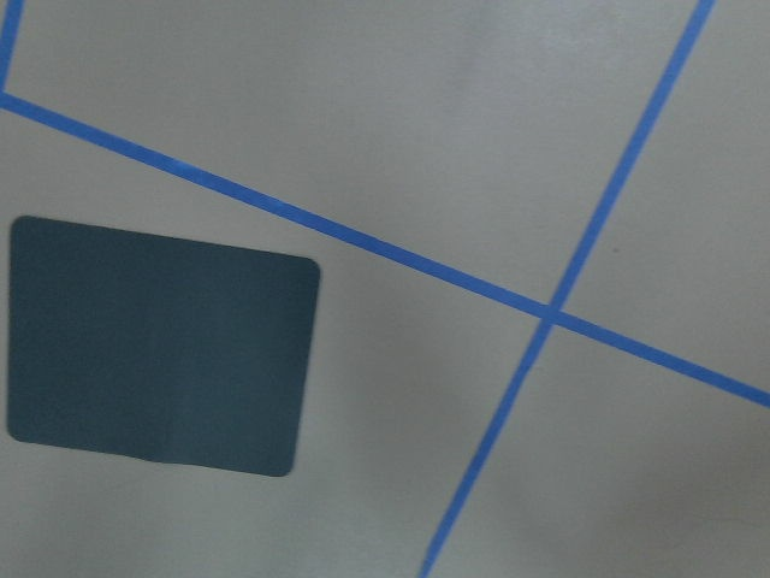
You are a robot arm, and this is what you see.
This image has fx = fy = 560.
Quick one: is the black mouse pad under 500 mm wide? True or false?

true

